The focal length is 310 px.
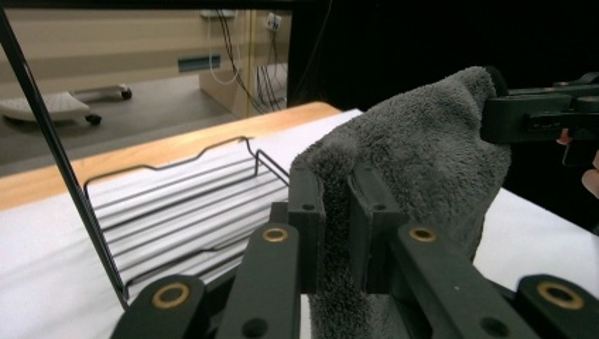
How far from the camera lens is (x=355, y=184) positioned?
0.093 m

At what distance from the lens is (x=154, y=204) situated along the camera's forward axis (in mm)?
362

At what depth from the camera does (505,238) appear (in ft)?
1.266

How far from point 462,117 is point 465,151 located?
17mm

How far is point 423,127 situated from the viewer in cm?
14.3

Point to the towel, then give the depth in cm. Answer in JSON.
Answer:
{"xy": [423, 156], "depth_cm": 14.1}

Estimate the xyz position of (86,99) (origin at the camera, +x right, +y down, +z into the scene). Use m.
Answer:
(-1.254, -0.413, 1.790)

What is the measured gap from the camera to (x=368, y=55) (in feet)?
4.716

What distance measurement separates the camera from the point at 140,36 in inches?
49.56

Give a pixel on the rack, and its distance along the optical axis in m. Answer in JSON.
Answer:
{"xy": [184, 212], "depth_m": 0.359}

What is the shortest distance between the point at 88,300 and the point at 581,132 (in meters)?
0.365

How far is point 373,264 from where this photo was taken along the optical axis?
7.7cm

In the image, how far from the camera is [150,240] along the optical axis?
1.048 feet

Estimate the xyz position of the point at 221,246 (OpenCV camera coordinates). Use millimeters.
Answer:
(-84, 81, 325)

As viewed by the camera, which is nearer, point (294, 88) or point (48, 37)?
point (48, 37)

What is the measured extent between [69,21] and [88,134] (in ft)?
1.978

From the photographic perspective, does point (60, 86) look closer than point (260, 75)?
Yes

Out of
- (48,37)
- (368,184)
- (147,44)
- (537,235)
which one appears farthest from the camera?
(147,44)

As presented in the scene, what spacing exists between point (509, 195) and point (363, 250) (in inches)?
19.35
